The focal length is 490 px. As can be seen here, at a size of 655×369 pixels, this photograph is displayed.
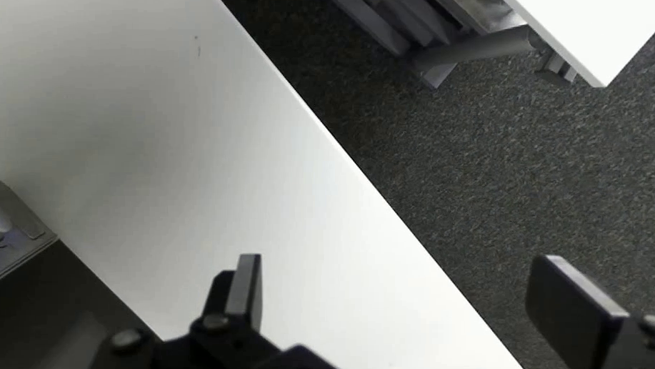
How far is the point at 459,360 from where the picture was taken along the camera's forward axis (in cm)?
55.2

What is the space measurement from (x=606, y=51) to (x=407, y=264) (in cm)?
40.3

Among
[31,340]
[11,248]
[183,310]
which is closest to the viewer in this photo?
[31,340]

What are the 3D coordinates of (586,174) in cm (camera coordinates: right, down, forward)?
(79.5, -2.9, 156.6)

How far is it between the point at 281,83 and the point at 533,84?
3.992 ft

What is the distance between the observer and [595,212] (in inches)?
62.84

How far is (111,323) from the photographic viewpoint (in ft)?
1.459

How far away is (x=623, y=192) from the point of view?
1594mm

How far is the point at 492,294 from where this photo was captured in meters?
1.615

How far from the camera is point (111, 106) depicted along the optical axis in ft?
1.504

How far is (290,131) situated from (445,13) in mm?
997

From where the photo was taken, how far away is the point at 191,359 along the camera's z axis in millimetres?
109

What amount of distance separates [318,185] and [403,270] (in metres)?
0.131

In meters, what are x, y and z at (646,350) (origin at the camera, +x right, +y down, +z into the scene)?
(0.065, 0.034, 0.103)

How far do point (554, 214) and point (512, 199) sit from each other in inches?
5.94

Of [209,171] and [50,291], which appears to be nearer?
[50,291]

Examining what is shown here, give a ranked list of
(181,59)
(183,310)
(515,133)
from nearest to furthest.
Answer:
(181,59)
(183,310)
(515,133)

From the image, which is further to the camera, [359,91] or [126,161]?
[359,91]

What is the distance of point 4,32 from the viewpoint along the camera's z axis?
0.436 meters

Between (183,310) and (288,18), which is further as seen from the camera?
(288,18)

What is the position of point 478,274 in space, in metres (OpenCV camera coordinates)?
(0.482, 0.290, 1.592)

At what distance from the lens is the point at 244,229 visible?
495 mm

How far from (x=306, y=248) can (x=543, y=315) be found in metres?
0.364
